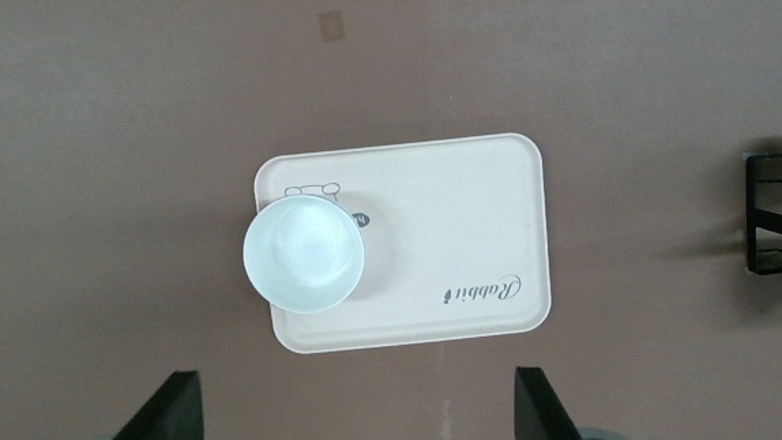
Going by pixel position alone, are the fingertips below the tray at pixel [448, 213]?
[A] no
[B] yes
B
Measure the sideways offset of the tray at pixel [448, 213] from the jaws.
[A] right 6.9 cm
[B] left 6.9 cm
A
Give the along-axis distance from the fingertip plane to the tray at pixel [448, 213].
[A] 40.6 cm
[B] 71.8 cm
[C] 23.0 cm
A
